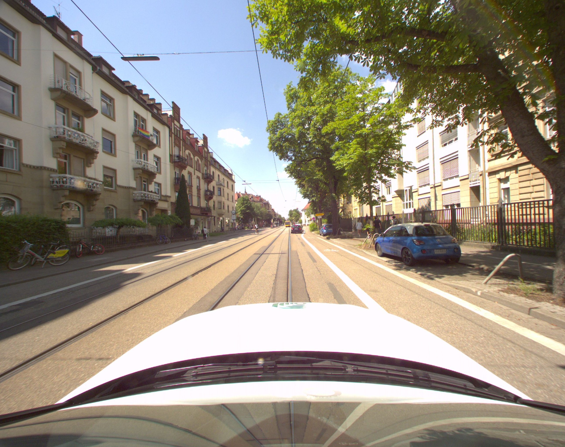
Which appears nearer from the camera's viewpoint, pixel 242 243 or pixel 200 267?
pixel 200 267

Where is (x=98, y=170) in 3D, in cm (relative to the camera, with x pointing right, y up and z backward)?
(-1712, 460, -1922)

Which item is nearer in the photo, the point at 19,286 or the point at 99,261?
the point at 19,286

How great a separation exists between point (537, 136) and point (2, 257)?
1642 cm

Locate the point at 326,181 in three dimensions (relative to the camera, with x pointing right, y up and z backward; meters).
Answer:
(4.18, 4.18, -21.99)

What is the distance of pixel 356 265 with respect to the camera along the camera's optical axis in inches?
294

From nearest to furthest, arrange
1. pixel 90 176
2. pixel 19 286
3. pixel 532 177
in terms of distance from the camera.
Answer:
1. pixel 19 286
2. pixel 532 177
3. pixel 90 176

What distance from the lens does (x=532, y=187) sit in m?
12.7

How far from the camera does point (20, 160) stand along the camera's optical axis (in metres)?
13.8

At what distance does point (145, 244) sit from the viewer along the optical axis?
16.3m

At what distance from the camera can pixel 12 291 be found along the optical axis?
559 centimetres

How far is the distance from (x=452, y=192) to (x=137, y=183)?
3224 cm

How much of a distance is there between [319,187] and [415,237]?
24.2 metres

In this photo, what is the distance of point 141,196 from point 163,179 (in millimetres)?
5849

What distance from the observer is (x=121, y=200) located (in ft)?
71.6

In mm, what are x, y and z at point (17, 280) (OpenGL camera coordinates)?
(-8554, -1821, -6719)

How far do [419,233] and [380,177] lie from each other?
7.59 metres

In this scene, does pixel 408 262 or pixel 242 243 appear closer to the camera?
pixel 408 262

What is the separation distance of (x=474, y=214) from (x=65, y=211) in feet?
113

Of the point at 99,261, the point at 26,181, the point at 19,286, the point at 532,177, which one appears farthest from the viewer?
the point at 26,181

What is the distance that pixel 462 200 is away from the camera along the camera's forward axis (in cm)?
1805

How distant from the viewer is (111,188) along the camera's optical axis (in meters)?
20.8

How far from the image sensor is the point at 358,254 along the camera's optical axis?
33.5 ft
